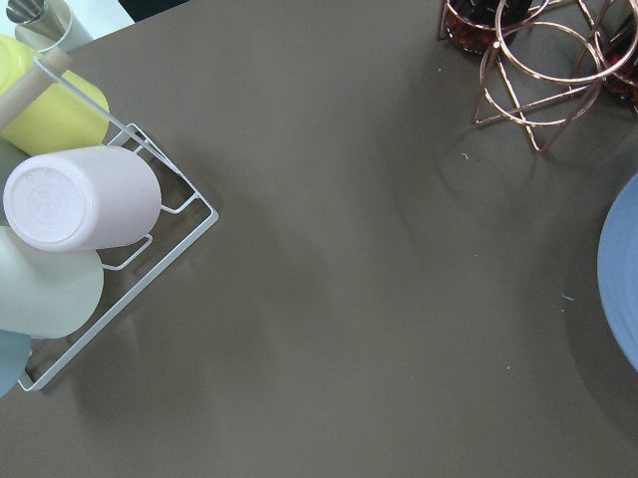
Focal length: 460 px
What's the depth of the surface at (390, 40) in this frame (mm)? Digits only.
438

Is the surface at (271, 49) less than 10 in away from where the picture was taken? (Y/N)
N

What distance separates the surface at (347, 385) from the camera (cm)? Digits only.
37.6

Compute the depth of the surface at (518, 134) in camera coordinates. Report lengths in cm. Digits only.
40.0

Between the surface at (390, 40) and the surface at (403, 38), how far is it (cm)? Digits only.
1.2

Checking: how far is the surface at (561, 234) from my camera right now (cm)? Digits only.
37.8

